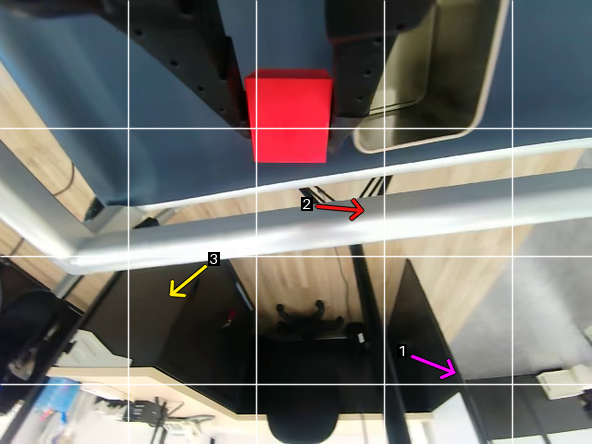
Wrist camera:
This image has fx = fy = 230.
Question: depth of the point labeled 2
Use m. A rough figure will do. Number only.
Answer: 0.20

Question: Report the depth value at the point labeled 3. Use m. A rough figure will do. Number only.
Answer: 0.88

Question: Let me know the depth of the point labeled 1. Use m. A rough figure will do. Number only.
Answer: 0.85

